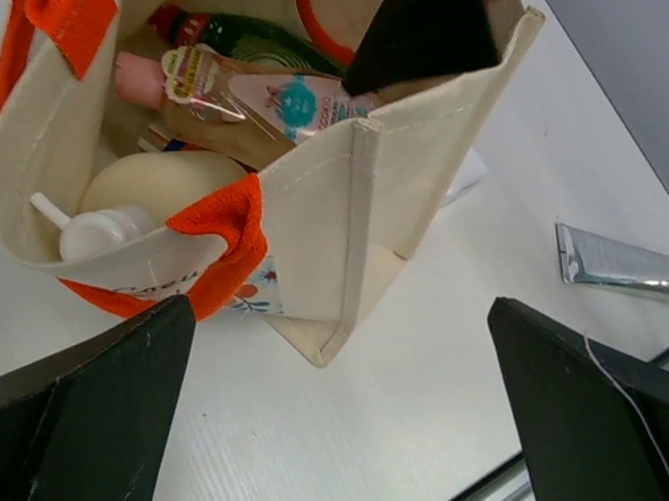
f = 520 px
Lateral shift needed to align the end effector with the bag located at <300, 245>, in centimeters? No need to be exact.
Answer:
left: 3 cm
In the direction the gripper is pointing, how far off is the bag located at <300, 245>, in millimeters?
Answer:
100 mm
